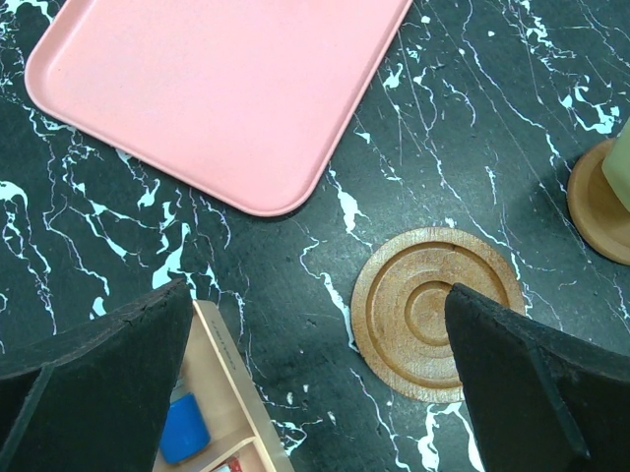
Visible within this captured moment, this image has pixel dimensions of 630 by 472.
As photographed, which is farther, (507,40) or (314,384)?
(507,40)

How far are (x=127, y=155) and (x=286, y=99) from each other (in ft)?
0.39

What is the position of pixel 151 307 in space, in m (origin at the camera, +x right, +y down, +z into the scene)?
(-0.044, 0.019, 0.116)

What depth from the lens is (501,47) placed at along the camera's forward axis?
0.30 metres

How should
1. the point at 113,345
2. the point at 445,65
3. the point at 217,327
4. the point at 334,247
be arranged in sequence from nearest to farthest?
the point at 113,345 → the point at 217,327 → the point at 334,247 → the point at 445,65

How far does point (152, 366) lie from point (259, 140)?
0.20 metres

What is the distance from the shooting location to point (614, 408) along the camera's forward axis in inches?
2.47

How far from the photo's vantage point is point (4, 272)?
0.934 ft

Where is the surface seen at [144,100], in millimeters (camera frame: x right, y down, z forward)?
(-120, -95, 301)

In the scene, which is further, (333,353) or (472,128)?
(472,128)

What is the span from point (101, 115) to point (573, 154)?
32.9cm

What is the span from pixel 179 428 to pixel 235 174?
16.0 centimetres

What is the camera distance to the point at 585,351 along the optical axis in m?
0.09

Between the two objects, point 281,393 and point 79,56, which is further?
point 79,56

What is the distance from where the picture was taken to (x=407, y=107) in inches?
11.75

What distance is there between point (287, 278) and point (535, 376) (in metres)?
0.20

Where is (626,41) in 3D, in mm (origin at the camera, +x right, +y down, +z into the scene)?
(228, -142, 303)

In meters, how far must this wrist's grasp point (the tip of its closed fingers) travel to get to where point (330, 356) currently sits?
0.13

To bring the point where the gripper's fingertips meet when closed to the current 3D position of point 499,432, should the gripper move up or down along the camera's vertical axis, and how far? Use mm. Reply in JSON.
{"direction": "down", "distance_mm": 29}

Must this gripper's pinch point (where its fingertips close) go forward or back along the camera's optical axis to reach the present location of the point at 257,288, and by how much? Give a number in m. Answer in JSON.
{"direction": "forward", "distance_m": 0.129}

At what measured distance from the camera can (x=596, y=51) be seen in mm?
303

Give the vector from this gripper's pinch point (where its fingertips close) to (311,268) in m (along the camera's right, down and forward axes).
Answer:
(-0.003, 0.002, 0.131)

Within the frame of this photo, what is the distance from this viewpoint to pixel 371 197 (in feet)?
0.94

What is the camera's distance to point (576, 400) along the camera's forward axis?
7.3 cm

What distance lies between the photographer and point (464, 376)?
130mm

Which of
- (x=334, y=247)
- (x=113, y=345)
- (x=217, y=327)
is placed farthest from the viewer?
(x=334, y=247)

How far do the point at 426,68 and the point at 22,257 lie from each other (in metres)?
0.31
